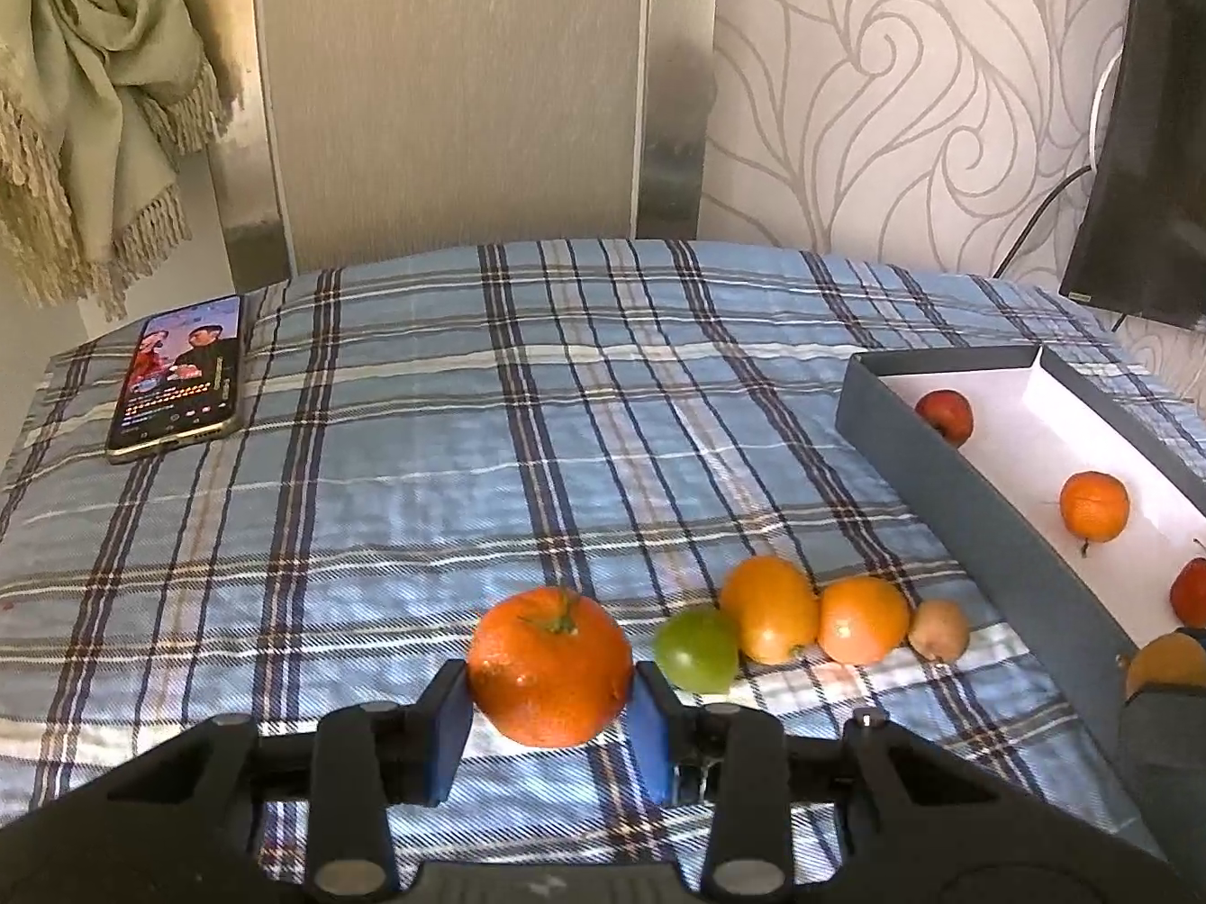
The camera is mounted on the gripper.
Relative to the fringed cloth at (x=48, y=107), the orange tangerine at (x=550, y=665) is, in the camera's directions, 11 inches to the right, 10 inches down and 4 inches back.
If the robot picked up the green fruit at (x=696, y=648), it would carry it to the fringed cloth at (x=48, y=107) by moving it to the left in the frame.
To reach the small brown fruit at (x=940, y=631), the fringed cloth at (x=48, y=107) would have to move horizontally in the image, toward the right.
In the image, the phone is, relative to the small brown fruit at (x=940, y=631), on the left.
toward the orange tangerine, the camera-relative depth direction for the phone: closer
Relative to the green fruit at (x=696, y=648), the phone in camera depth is farther.
